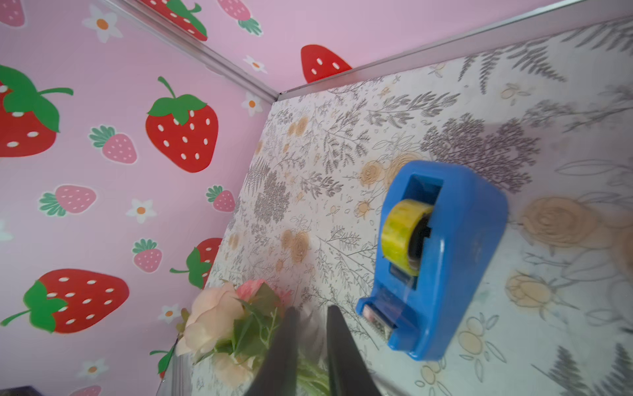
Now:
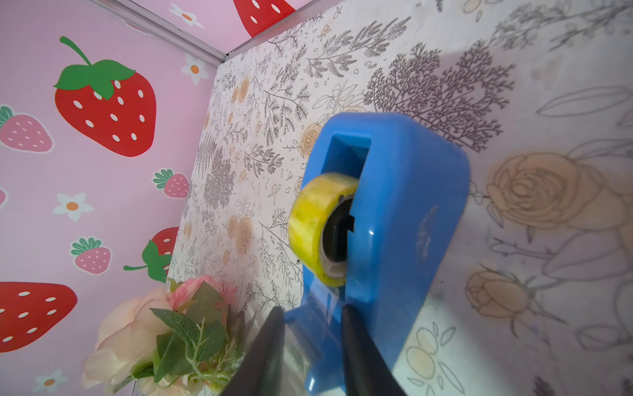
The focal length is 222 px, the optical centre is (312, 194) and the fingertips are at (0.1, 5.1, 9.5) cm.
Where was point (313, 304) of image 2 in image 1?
[388, 292]
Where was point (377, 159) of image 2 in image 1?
[450, 193]
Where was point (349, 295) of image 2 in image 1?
[422, 283]
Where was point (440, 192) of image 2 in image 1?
[487, 218]
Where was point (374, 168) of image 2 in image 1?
[447, 199]
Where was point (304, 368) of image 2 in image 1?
[386, 333]
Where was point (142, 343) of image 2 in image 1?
[223, 324]
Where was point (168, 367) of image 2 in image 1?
[241, 347]
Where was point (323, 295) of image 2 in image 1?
[395, 287]
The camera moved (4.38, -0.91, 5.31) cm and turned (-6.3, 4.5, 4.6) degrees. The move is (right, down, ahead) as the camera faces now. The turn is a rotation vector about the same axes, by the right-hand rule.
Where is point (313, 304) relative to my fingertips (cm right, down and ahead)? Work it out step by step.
In image 1: (388, 292)
Lens distortion: small
Corrected for the turn = (388, 292) rotated by (6.3, -4.5, -4.6) degrees = (373, 257)
Disparity in x = 373 - 313 = 60 px
Pixels from centre = 373 - 312 = 61 px
Depth = (focal length × move right - pixels from centre × move ahead) / disparity = (222 × 4.38 - 61 × 5.31) / 60 = (972.36 - 323.91) / 60 = 648.45 / 60 = 10.8 cm
Right of the camera ≈ 0.0 cm
Down from the camera ≈ 5.0 cm
Offset = (right, down, depth) - fingertips = (0.0, 5.0, 10.8) - (0.1, 5.1, 9.5) = (-0.1, -0.1, 1.3) cm
Between the fingers? maybe
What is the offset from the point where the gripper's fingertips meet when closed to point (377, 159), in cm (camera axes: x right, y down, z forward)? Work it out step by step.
In image 1: (450, 193)
Lens distortion: small
Corrected for the turn = (450, 193) rotated by (6.3, -4.5, -4.6) degrees = (427, 159)
Disparity in x = 427 - 377 = 50 px
Pixels from centre = 427 - 312 = 115 px
Depth = (focal length × move right - pixels from centre × move ahead) / disparity = (222 × 4.38 - 115 × 5.31) / 50 = (972.36 - 610.65) / 50 = 361.71 / 50 = 7.2 cm
Right of the camera = (x - centre x) × depth / focal length = (377 - 312) × 7.2 / 222 = 2.1 cm
Down from the camera = (y - centre y) × depth / focal length = (159 - 194) × 7.2 / 222 = -1.1 cm
Offset = (right, down, depth) - fingertips = (2.1, -1.1, 7.2) - (0.1, 5.1, 9.5) = (2.0, -6.2, -2.3) cm
Between the fingers? no
